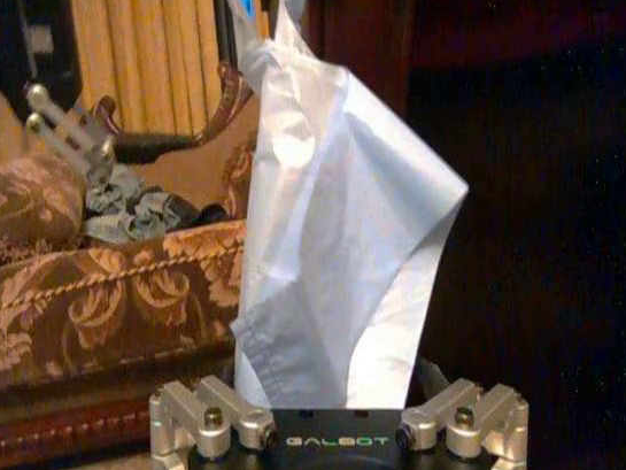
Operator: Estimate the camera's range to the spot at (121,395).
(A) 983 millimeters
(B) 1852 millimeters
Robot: A
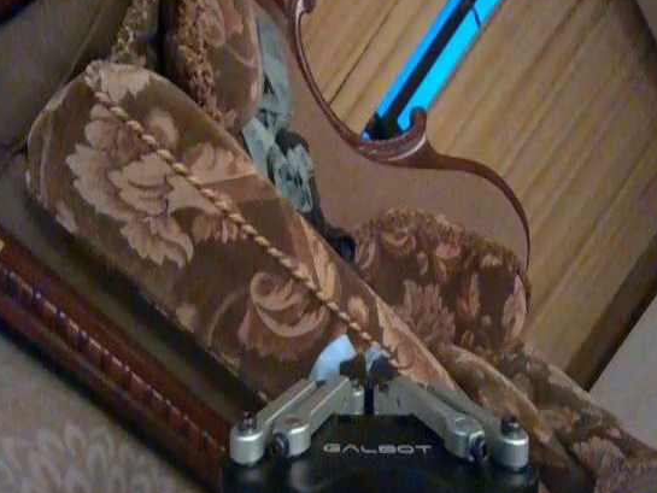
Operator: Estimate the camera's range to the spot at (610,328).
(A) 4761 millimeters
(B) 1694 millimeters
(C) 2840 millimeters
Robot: C
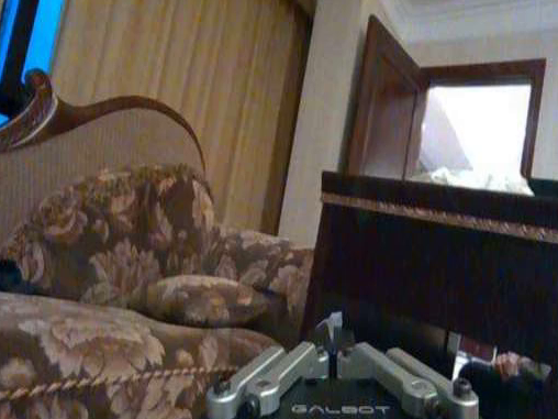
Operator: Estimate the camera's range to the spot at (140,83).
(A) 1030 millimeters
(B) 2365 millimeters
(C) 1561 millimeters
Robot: B
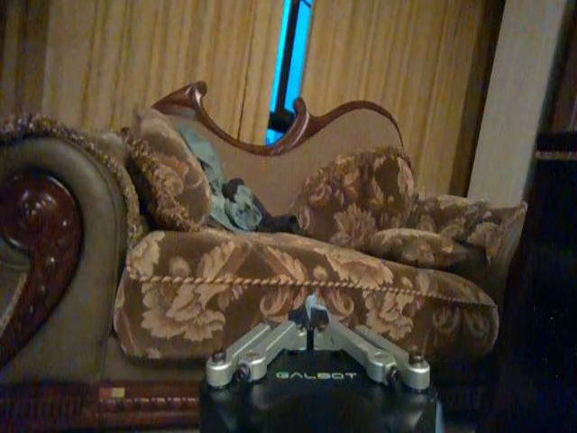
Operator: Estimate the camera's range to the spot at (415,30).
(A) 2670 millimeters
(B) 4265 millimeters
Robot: A
